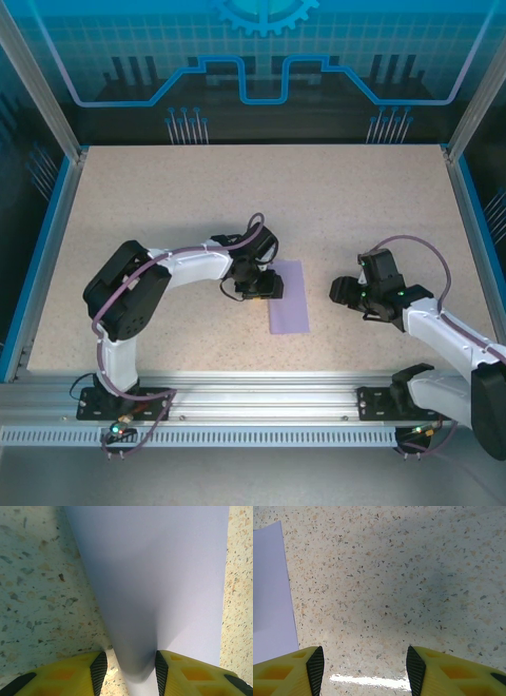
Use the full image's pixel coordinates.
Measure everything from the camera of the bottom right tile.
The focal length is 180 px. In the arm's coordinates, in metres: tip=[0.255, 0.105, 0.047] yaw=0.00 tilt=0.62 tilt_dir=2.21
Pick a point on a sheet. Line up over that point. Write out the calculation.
Sheet: at (260, 592)
Spot straight below the gripper: (386, 637)
Offset right in the image: about -0.135 m
Offset up in the image: about 0.035 m
Image right, in the arm's axes = (cos(yaw), sin(yaw)) = (cos(0.00), sin(0.00)) = (1.000, 0.000)
Image up, in the arm's axes = (-sin(yaw), cos(yaw)) = (0.000, 1.000)
Move = offset right * image right + offset up * image up = -0.135 * (1.000, 0.000) + 0.035 * (0.000, 1.000) = (-0.135, 0.035) m
Goal = tip + move = (0.255, 0.105) + (-0.135, 0.035) = (0.120, 0.140) m
Distance to move = sqrt((-0.135)^2 + 0.035^2) = 0.139 m
Lined up before moving (within 0.02 m)? 0.139 >= 0.02, so no
